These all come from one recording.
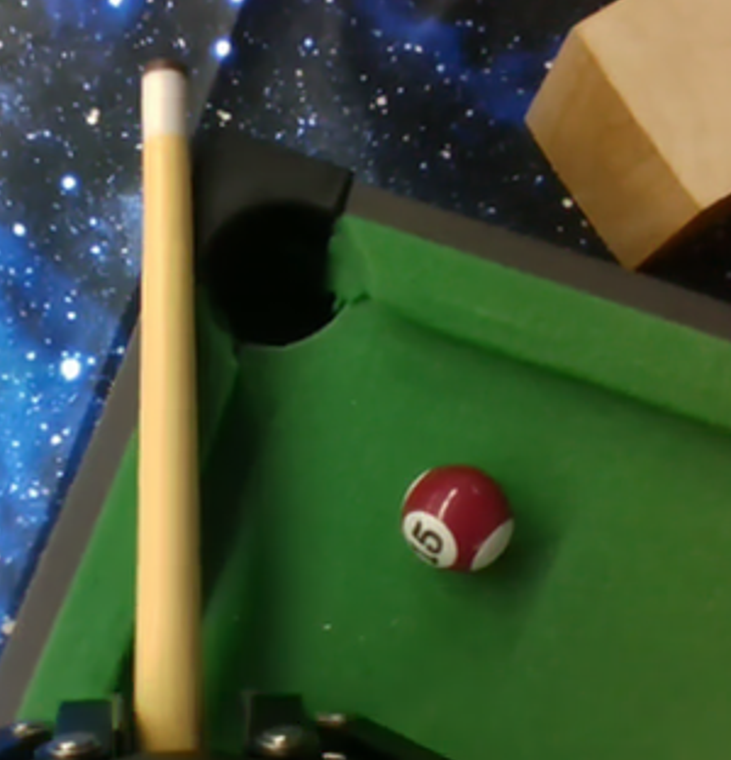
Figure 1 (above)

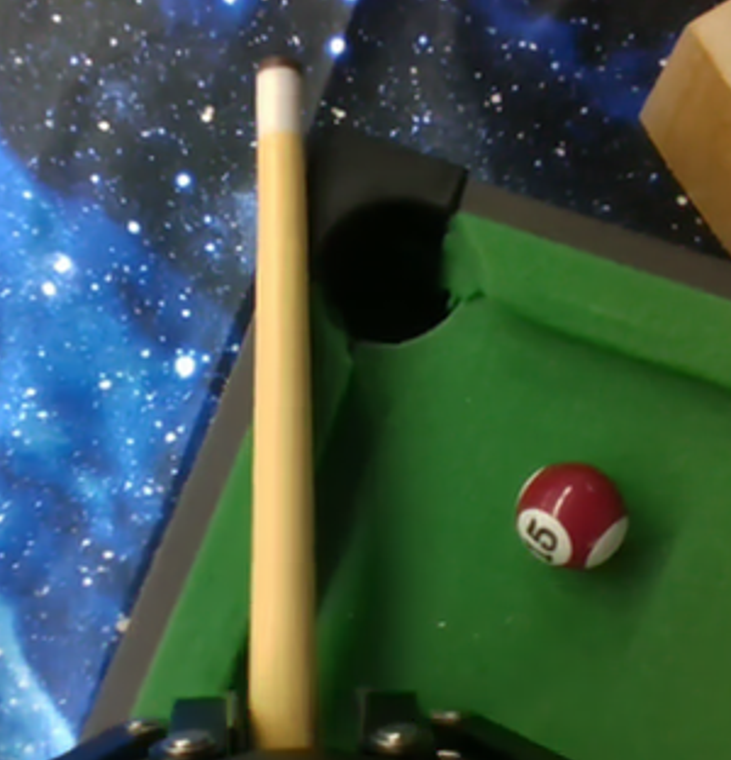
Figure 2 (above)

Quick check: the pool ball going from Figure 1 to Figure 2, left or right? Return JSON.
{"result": "right"}

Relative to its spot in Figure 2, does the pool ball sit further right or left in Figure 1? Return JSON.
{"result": "left"}

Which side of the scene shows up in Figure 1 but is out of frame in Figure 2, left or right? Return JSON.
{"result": "right"}

